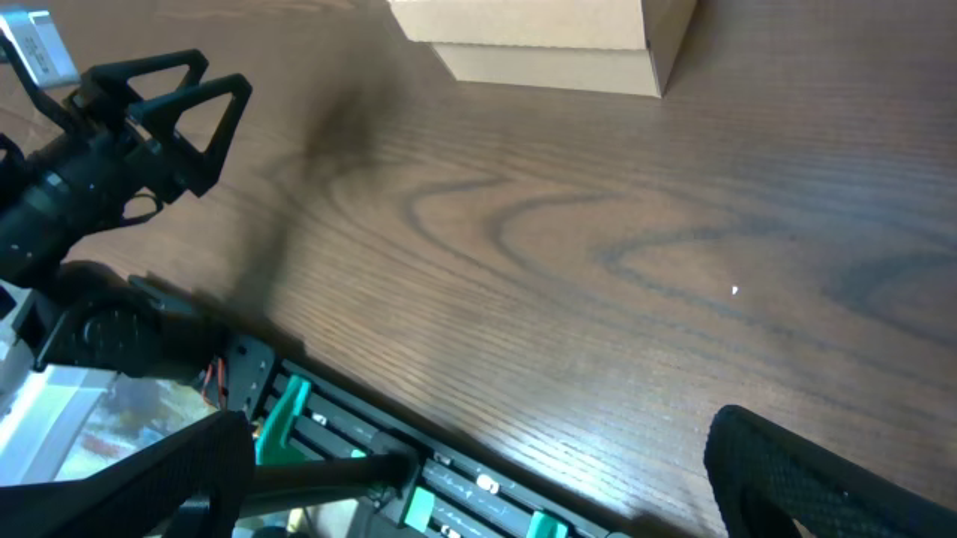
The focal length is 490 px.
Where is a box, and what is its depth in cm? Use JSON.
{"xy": [595, 45], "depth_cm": 31.9}
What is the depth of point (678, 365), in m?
0.30
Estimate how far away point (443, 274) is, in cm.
40.2
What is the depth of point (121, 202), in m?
0.35
